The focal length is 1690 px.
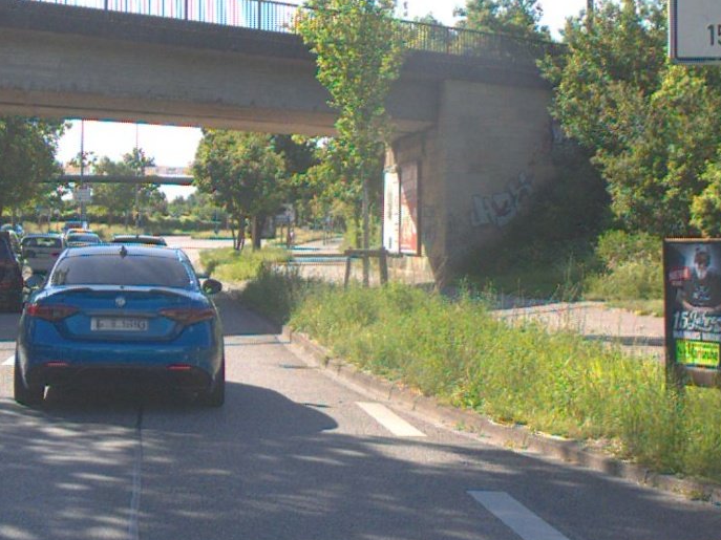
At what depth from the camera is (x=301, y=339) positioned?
24.9m

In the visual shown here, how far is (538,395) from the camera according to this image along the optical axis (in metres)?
13.9

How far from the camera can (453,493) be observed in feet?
34.5

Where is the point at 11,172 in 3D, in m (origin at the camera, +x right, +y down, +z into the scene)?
(-15.63, -4.18, 74.88)

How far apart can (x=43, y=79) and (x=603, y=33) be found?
1540 centimetres

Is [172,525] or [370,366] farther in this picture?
[370,366]

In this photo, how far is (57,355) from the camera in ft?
45.2

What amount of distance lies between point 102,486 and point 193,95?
3195 cm

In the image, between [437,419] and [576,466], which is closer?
[576,466]

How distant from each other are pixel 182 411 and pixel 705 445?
5.27m

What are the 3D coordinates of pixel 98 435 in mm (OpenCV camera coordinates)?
(-2005, 1209, 12859)

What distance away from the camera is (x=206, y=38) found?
40.2 m

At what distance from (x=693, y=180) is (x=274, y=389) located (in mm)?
25000

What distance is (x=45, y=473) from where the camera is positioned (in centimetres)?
1071

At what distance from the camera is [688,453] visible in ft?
36.7

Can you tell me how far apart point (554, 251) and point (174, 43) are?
1389 cm

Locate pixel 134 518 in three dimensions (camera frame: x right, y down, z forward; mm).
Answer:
(-1195, 1261, 8962)

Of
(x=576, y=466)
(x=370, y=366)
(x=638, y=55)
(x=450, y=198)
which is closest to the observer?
(x=576, y=466)

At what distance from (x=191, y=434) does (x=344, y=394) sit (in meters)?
4.38

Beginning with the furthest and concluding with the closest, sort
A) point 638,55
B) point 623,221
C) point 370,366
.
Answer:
point 638,55
point 623,221
point 370,366

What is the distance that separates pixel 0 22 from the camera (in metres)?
35.6

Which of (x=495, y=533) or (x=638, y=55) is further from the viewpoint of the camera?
(x=638, y=55)

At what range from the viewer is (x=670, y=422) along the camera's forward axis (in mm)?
11630
